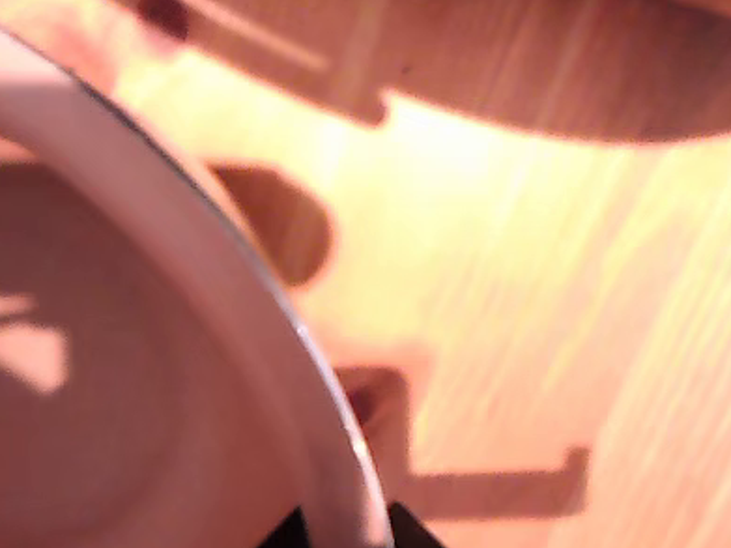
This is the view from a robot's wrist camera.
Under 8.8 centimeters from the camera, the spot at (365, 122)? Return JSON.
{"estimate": false}
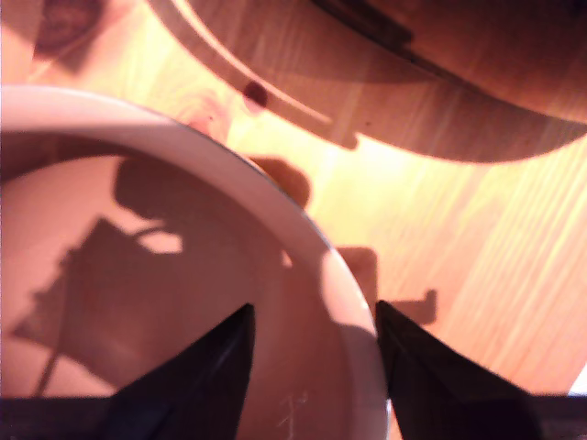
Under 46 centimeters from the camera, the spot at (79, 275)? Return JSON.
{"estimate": true}
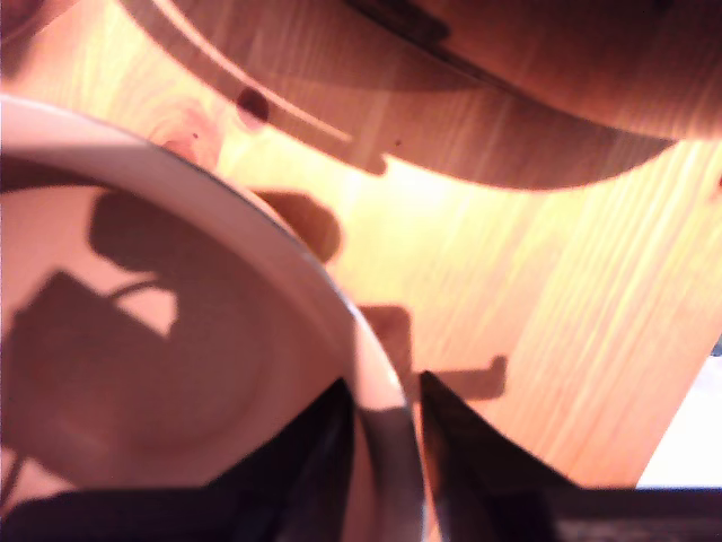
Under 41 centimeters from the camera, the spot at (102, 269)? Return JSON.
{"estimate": true}
